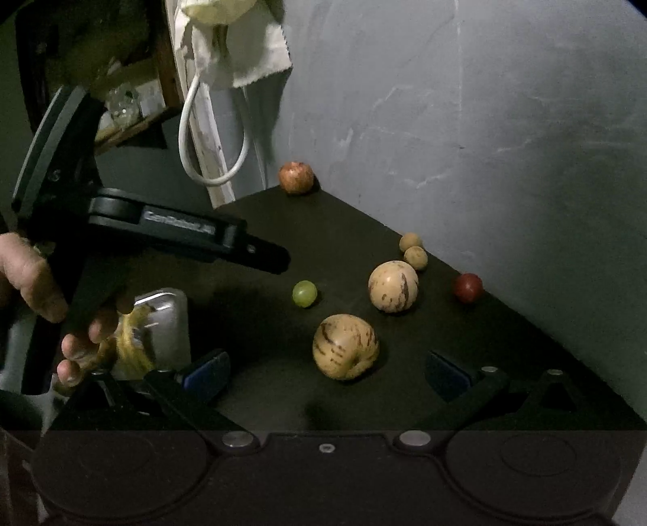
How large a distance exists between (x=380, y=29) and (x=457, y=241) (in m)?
0.265

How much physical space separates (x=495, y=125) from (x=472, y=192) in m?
0.078

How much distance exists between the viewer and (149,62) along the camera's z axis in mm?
1271

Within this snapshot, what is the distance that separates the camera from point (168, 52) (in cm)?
123.3

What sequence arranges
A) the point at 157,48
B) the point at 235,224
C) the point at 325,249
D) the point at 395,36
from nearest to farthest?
the point at 235,224 < the point at 395,36 < the point at 325,249 < the point at 157,48

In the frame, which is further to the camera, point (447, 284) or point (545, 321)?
point (447, 284)

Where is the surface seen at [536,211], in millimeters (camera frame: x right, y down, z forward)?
(186, -60, 219)

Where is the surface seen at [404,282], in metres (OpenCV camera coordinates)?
(0.070, 0.004, 0.272)

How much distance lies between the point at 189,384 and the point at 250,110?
28.62 inches

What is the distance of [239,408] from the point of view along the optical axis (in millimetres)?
232

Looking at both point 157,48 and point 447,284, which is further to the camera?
point 157,48

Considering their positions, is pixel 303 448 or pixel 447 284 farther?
pixel 447 284

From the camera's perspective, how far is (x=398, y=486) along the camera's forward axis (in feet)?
0.138

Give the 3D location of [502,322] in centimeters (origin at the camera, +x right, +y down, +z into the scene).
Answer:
(17.9, 4.5, 27.1)

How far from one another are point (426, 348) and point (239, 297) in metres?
0.210

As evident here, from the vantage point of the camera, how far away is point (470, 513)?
0.108ft

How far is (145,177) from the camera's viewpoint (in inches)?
36.52

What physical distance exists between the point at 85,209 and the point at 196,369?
0.328ft

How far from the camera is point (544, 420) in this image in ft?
0.175

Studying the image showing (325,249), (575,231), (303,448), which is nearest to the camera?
(303,448)

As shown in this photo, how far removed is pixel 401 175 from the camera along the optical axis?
0.355 metres

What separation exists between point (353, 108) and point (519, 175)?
0.244m

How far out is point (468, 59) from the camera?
19.8cm
